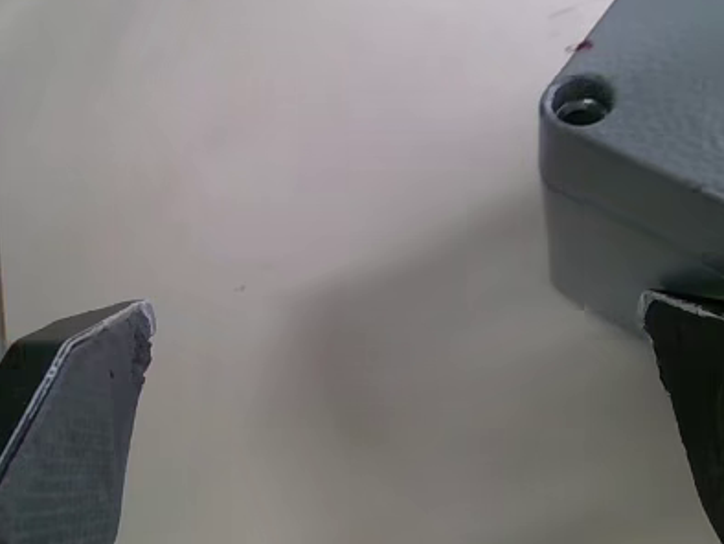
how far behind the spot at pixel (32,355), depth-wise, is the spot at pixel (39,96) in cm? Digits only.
13.0
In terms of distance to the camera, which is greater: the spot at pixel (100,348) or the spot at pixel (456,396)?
spot at pixel (456,396)
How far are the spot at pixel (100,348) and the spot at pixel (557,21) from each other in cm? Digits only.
12.7
